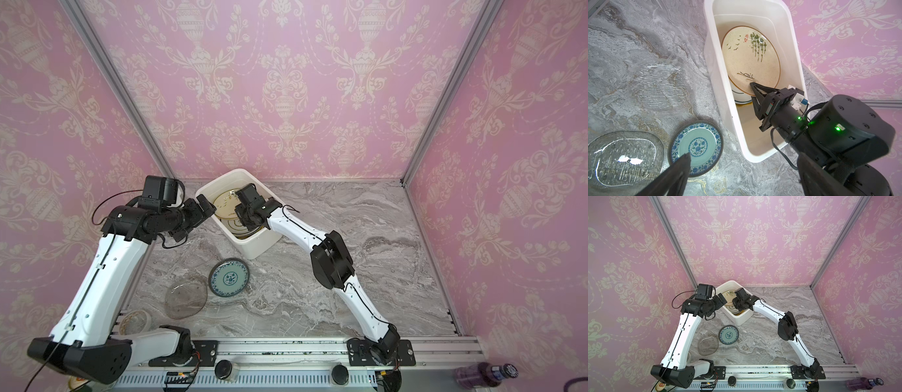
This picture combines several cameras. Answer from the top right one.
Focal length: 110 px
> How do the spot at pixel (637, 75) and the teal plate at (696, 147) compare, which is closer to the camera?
The closer one is the spot at pixel (637, 75).
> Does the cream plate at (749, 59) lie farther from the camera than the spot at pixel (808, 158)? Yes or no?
yes
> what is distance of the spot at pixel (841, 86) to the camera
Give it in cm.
Maybe 67.3 centimeters.
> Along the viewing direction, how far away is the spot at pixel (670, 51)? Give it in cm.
Roughly 31.3 centimeters.
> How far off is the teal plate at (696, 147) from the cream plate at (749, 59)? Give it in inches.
~11.5 inches
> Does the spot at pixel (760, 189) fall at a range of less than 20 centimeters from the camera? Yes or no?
no
